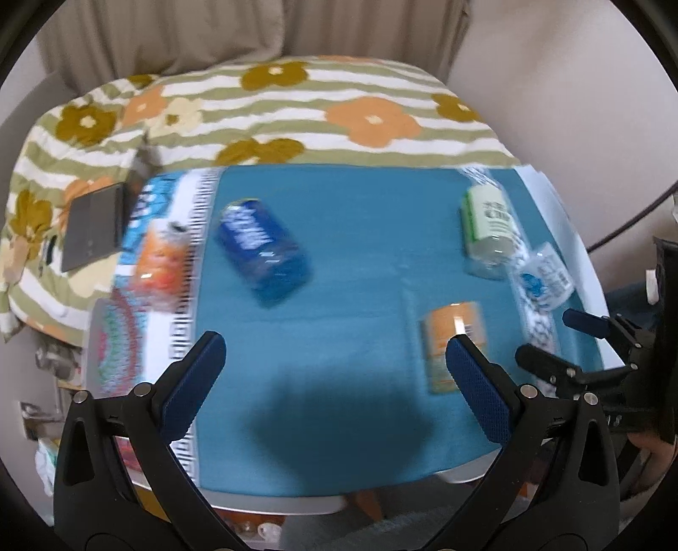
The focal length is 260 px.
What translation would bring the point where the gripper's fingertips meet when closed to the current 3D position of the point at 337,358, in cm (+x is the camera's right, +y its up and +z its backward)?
(0.1, -6.0, -11.2)

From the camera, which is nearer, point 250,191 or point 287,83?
point 250,191

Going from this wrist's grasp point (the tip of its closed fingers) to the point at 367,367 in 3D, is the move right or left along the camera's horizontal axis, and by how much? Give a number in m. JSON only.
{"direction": "right", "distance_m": 0.030}

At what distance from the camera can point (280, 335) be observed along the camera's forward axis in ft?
0.811

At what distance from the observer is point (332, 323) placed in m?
0.258

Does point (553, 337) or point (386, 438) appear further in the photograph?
point (553, 337)

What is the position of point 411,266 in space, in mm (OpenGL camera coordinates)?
(86, -6, -294)

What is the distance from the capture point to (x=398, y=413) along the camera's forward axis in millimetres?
219

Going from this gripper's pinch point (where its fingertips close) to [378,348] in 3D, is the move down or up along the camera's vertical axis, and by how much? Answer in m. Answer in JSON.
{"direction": "down", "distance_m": 0.053}

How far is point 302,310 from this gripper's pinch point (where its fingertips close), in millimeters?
136

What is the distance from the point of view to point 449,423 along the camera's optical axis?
215 mm

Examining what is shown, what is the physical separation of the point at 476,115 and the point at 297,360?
3.398 feet

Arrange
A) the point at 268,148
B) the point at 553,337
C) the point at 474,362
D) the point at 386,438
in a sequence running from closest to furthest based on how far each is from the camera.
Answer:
the point at 474,362
the point at 386,438
the point at 553,337
the point at 268,148

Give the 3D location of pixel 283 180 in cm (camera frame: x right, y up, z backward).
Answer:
(-7.3, 10.9, -33.6)

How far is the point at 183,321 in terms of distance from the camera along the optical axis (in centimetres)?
24.1

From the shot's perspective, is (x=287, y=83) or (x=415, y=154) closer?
(x=415, y=154)

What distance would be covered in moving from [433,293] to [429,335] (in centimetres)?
5.8

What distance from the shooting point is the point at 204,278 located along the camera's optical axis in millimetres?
265

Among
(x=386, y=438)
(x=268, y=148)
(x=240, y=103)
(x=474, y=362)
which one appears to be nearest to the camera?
(x=474, y=362)

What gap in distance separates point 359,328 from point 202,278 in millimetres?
180

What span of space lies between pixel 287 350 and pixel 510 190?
0.443m

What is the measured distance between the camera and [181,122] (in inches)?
26.25

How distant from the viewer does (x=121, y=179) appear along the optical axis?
1.872ft

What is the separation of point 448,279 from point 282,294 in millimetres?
192

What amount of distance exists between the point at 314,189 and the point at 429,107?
73.6 centimetres

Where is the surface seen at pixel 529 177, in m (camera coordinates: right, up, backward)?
(0.376, 0.164, -0.389)

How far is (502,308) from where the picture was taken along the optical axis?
0.279m
